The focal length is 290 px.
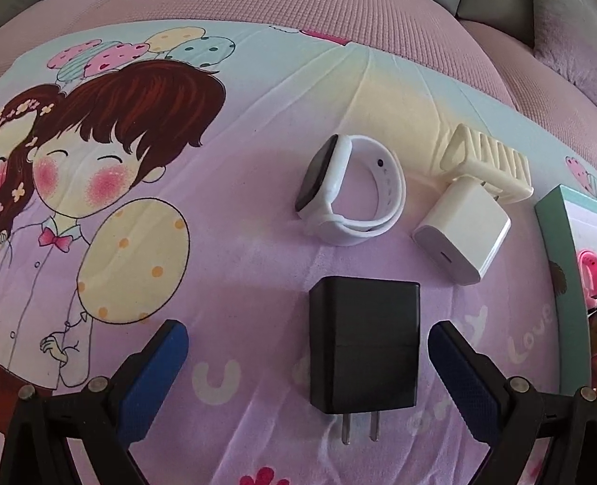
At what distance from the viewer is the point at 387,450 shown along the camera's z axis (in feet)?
0.328

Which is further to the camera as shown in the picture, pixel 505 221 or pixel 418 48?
pixel 418 48

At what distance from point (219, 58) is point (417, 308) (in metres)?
0.218

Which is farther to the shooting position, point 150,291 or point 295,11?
point 295,11

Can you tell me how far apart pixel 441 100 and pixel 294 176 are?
0.530ft

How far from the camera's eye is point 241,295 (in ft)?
0.402

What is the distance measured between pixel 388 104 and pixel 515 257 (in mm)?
140

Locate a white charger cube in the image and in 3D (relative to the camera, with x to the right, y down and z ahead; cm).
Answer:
(463, 230), at (7.8, -0.6, 12.2)

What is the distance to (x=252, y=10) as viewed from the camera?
0.867 ft

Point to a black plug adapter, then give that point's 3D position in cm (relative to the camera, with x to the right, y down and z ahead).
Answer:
(363,349), at (2.3, 3.8, 9.6)

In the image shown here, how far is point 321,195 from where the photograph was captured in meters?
0.116

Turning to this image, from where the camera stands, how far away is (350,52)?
0.723 ft

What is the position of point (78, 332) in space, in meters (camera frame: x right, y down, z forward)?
(-0.104, 0.042, 0.102)

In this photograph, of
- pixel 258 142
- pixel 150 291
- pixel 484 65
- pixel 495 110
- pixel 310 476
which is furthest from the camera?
pixel 484 65

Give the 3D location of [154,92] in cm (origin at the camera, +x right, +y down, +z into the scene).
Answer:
(-10.0, -10.2, 16.3)

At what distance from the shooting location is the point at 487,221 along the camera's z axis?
124 mm

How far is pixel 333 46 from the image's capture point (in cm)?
22.0

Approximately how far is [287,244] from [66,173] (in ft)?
0.471

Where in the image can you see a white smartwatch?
(347, 190)

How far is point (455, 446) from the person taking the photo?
0.333ft
